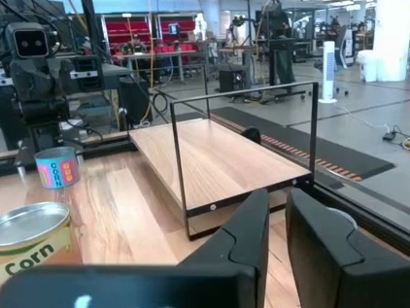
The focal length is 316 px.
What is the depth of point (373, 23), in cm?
467.5
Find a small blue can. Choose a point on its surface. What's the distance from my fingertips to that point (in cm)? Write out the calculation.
Where the fingertips would meet: pixel (277, 202), depth ≈ 10.9 cm
Small blue can: pixel (56, 170), depth ≈ 57.0 cm
Forward = object depth - fingertip depth = 57.0 - 10.9 = 46.1 cm
Right of the fingertips ≈ -35.8 cm
Down from the fingertips ≈ 2.0 cm
Straight-line distance = √(forward² + right² + down²) = √(46.1² + (-35.8)² + 2.0²) = 58.4 cm
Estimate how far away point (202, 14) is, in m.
4.50
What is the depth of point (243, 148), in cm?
60.8
